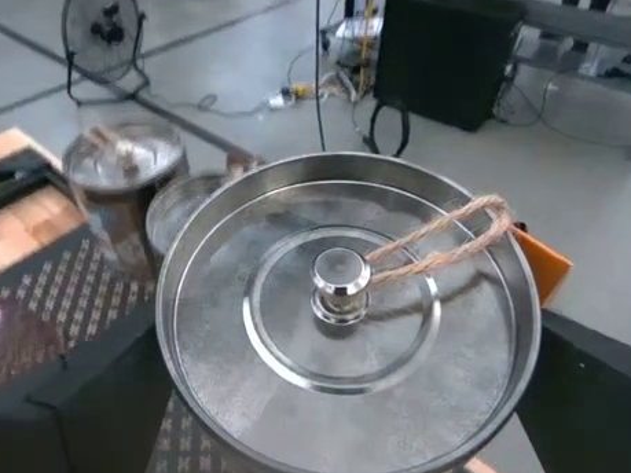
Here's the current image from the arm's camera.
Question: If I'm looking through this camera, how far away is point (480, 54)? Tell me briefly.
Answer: Depth: 2.07 m.

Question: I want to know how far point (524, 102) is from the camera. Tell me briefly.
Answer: 2.47 m.

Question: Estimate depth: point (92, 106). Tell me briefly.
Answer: About 2.33 m from the camera.

